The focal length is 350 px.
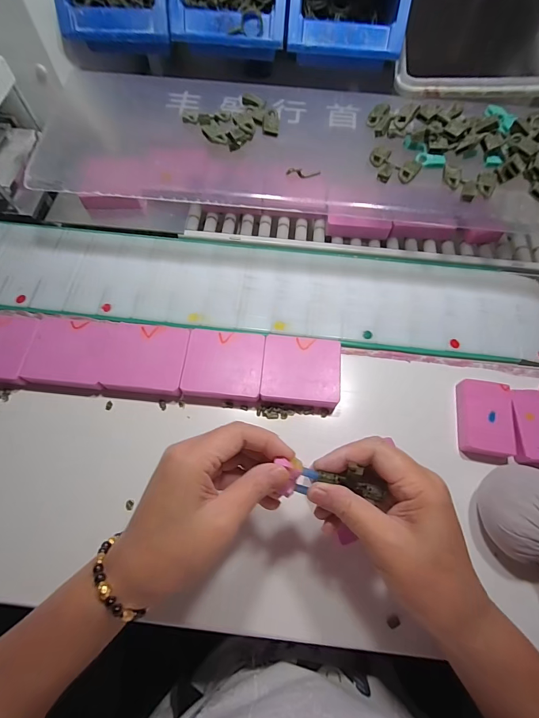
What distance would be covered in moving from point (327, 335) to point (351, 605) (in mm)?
245

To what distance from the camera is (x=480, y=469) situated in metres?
0.320

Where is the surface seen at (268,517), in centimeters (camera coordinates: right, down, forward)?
(-0.1, 14.0, 30.8)

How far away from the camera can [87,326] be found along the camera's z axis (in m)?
0.362

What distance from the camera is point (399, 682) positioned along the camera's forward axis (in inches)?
13.19

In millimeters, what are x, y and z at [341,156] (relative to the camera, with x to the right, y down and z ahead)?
(84, -234, 405)

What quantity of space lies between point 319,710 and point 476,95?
1.883 ft

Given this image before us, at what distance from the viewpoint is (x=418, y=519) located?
0.211 metres

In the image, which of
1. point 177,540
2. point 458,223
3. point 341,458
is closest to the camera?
point 177,540

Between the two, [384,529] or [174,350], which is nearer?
[384,529]

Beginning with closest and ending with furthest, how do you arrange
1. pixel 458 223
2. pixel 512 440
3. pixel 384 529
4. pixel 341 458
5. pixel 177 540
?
pixel 177 540
pixel 384 529
pixel 341 458
pixel 512 440
pixel 458 223

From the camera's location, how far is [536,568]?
29.6 centimetres

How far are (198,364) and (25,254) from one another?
0.259 metres

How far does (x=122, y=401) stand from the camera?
352mm

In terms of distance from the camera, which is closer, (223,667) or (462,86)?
(223,667)

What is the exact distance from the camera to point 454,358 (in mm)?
379

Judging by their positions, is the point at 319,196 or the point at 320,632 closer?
the point at 320,632

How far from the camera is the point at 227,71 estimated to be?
593mm

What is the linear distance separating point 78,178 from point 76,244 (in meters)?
0.106

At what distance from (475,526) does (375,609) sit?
11.3cm

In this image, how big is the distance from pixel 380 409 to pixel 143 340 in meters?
0.250

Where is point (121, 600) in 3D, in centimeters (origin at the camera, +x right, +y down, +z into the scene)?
(-8.3, 13.6, 19.7)

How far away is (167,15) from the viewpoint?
37.3cm
